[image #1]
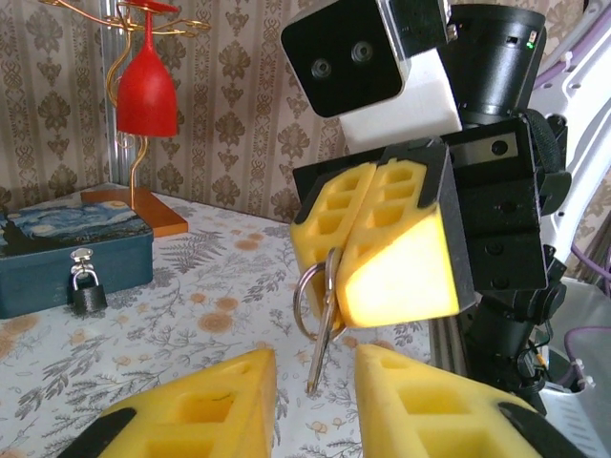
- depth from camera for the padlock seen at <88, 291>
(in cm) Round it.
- Around 42 cm
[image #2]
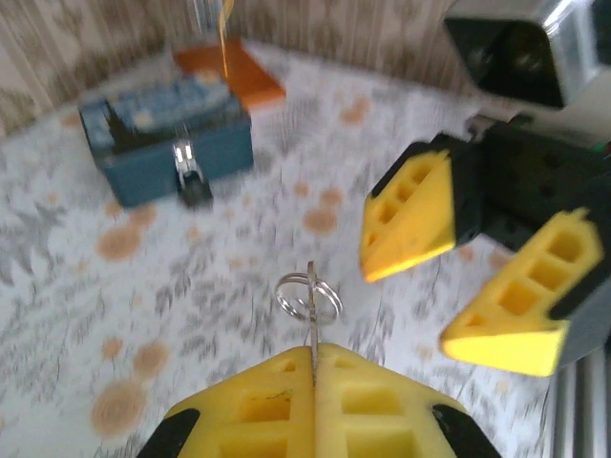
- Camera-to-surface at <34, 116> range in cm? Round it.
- Around 54 cm
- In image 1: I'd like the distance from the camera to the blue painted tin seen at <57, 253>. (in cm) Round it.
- Around 40 cm
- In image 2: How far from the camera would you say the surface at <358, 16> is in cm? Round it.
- Around 64 cm
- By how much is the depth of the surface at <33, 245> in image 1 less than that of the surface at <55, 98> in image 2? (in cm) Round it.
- 16 cm
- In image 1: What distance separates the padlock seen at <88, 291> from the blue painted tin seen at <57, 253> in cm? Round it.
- Around 5 cm
